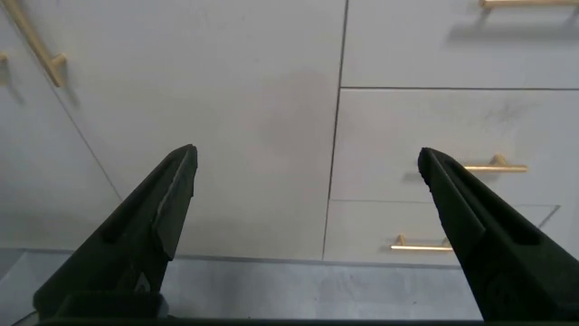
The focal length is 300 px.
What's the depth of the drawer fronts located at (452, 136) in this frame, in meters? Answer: ~0.425m
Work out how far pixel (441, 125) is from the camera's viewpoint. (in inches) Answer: ~16.2in
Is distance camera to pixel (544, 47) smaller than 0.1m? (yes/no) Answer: no
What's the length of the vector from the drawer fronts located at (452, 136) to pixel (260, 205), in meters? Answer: ~0.346m
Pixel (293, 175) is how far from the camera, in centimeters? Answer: ~50.0cm
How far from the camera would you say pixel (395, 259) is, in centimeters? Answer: ~68.2cm
